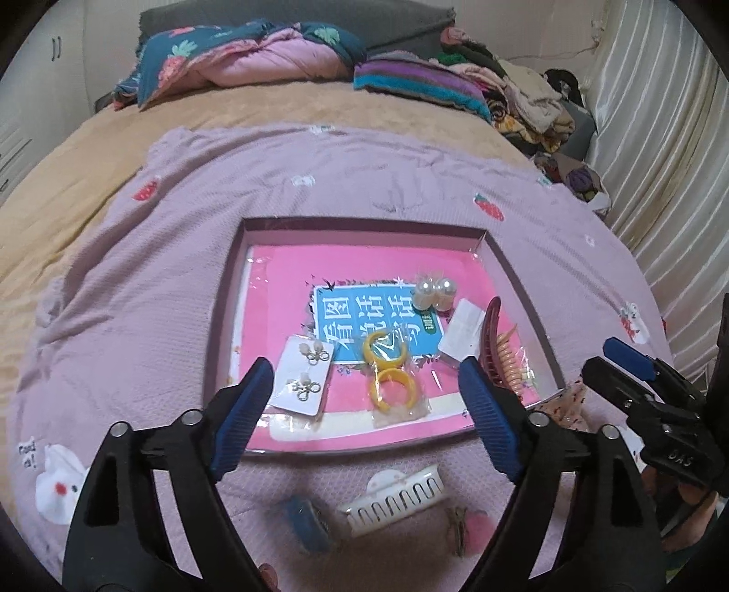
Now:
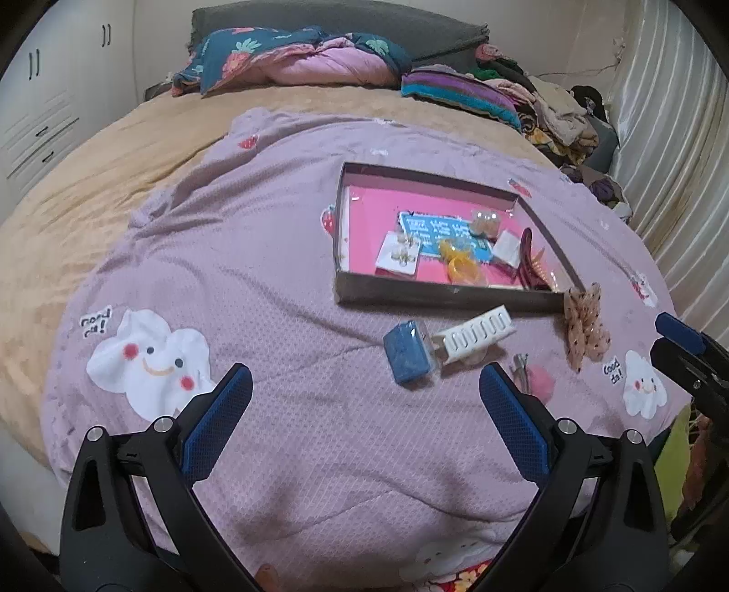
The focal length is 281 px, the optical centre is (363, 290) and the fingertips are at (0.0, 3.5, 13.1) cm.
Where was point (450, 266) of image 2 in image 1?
[375, 385]
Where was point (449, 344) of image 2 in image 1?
[355, 522]
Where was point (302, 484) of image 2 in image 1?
out of view
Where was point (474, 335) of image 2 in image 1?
[390, 509]
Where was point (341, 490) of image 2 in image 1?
out of view
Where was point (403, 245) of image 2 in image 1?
[308, 362]
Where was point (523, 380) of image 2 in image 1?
[457, 539]
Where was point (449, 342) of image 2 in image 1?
[355, 519]
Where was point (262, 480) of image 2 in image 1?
out of view
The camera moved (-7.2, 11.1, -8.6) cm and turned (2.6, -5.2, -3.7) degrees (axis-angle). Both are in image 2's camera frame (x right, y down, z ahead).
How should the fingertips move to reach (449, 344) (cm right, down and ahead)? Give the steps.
Same point in image 1: (355, 522)
Lens distortion: too large to triangulate
Depth by eye: about 21.4 cm
Right of the camera: about 6.9 cm
Down from the camera: about 4.3 cm
Offset = (right, down, depth) - fingertips = (6.9, 4.3, 21.4) - (0.0, 3.5, 13.1) = (6.9, 0.8, 8.3) cm
Is that point where the fingertips would close? no
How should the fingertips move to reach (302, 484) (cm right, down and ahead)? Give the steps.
Same point in image 1: out of view, so can't triangulate
Depth by eye: about 15.5 cm
Right of the camera: about -4.2 cm
Down from the camera: about 13.2 cm
Offset = (right, down, depth) - fingertips = (-4.2, 13.2, 15.5) - (0.0, 3.5, 13.1) = (-4.2, 9.7, 2.4) cm
Is that point where the fingertips would close? no
